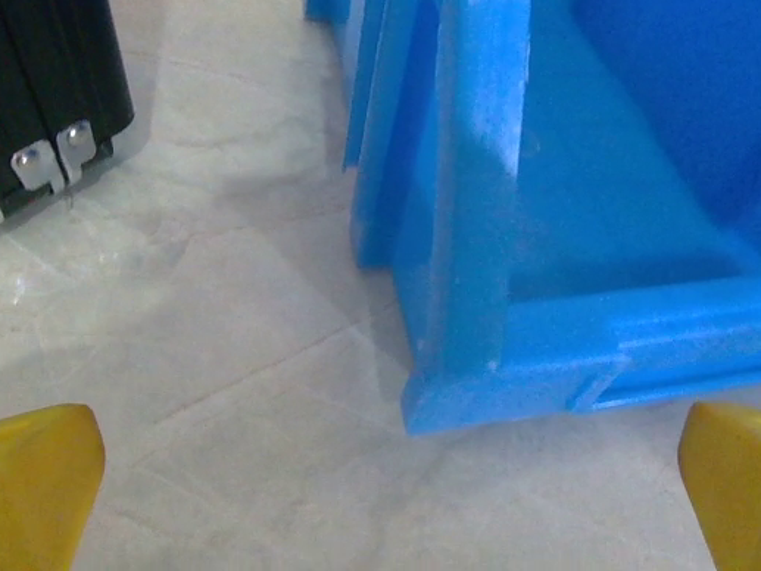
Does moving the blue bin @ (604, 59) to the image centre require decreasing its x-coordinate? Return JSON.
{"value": "yes"}
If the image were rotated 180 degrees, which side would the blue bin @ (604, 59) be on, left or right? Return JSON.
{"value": "left"}
